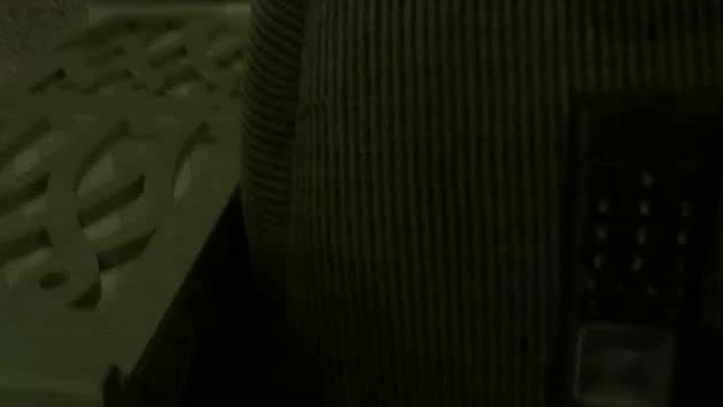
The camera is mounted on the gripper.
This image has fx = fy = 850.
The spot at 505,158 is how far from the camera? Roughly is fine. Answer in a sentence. The spot at 505,158 lies at roughly 33 centimeters from the camera.
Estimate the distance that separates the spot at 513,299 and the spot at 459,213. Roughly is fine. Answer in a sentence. The direct distance between the spot at 513,299 and the spot at 459,213 works out to 4 centimeters.
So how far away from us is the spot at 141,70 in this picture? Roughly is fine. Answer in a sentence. Along the camera's viewing axis, the spot at 141,70 is 73 centimeters out.
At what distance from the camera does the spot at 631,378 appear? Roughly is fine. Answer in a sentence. Relative to the camera, the spot at 631,378 sits at a depth of 31 centimeters.
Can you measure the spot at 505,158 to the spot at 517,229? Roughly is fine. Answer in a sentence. The actual distance between the spot at 505,158 and the spot at 517,229 is close to 3 centimeters.
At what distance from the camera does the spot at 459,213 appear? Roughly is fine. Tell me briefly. The spot at 459,213 is at a depth of 34 centimeters.
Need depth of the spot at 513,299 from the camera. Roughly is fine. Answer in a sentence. The range from the camera to the spot at 513,299 is 34 centimeters.
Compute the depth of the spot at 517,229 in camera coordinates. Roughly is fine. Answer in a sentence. The camera is separated from the spot at 517,229 by 34 centimeters.
